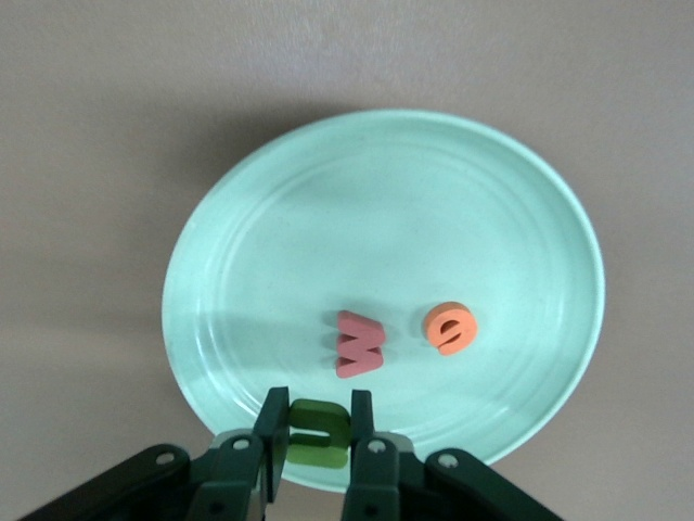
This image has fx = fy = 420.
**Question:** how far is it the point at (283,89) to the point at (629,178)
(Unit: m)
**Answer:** I'd say 0.162 m.

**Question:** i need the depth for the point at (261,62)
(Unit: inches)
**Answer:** About 6.7 in.

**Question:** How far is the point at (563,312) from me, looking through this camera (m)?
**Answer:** It's about 0.203 m away.

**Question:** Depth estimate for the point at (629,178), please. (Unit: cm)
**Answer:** Approximately 19.4 cm.

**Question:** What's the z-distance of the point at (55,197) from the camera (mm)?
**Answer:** Close to 186 mm.

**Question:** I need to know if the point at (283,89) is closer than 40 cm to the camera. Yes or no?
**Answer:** yes

